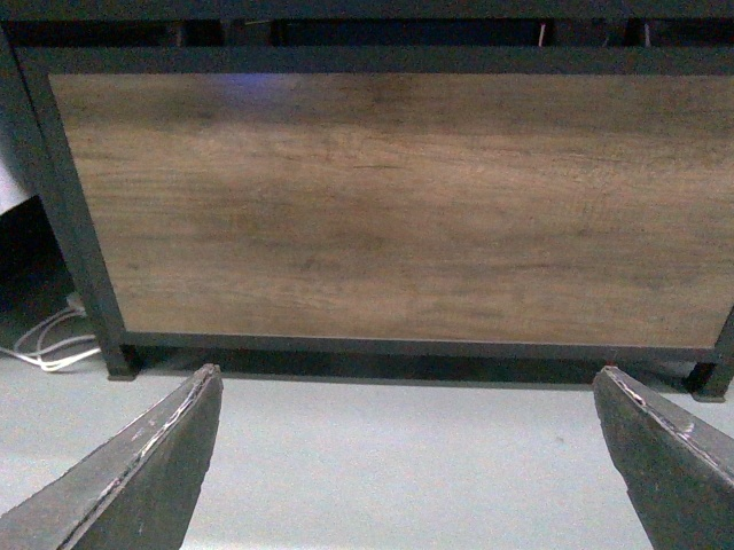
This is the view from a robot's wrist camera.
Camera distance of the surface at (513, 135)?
53.6 cm from the camera.
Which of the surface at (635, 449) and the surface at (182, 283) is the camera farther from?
The farther one is the surface at (182, 283).
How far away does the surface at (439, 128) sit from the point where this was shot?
Close to 53.6 cm.
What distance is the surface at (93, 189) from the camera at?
I'd say 59.9 cm.
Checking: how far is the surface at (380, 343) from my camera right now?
Its depth is about 71.9 cm.
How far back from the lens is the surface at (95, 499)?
Maybe 6.3 cm.
